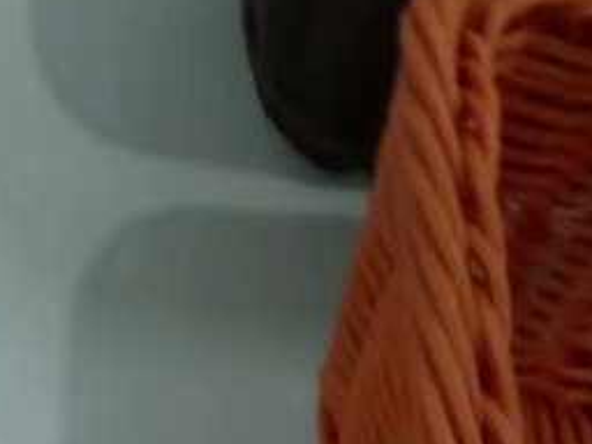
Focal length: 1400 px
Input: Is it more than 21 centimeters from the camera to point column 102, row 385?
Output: Yep.
